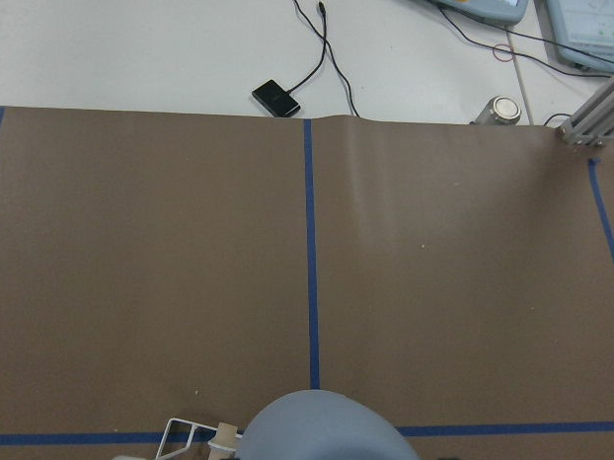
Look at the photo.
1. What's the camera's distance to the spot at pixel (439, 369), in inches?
20.4in
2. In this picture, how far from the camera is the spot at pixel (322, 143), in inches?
24.2in
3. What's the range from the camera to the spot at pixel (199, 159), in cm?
58.9cm
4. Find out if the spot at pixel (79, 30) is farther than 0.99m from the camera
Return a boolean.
false
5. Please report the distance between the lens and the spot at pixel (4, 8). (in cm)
77.1cm
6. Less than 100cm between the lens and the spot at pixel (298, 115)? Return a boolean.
true
